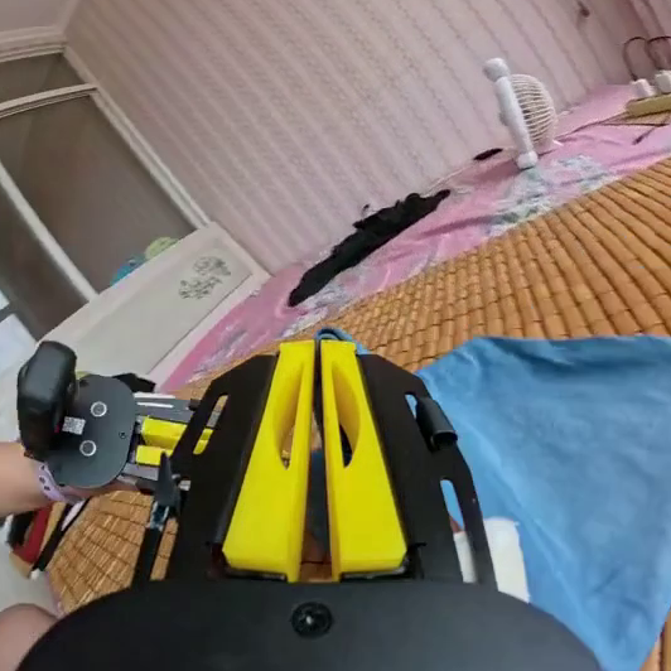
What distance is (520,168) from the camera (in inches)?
39.26

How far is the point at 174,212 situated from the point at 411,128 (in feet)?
5.78

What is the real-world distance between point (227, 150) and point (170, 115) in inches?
21.34

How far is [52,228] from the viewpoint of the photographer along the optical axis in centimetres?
163.1

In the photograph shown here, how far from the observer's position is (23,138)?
1.55 meters

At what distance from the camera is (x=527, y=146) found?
3.017 feet

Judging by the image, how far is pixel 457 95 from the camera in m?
1.53

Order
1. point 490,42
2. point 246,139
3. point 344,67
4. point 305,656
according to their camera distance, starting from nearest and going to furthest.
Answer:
point 305,656 → point 490,42 → point 344,67 → point 246,139

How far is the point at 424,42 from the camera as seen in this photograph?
4.632ft

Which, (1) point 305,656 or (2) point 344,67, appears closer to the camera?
(1) point 305,656

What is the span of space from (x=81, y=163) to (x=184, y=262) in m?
1.09

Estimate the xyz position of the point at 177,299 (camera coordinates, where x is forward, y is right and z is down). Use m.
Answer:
(1.953, -0.933, -0.216)

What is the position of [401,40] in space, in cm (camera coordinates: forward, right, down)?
(143.9, 36.3, -150.5)

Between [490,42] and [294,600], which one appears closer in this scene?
[294,600]

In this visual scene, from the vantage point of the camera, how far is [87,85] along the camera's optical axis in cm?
192.8

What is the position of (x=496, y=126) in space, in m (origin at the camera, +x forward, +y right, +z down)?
(1.561, 0.849, -1.079)

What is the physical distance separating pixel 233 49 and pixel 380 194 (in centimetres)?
127.6

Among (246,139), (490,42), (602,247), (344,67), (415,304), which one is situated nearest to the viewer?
(602,247)

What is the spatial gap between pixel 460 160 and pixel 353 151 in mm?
606

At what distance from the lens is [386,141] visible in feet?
5.91

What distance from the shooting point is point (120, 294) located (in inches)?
66.43

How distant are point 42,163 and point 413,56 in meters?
2.32
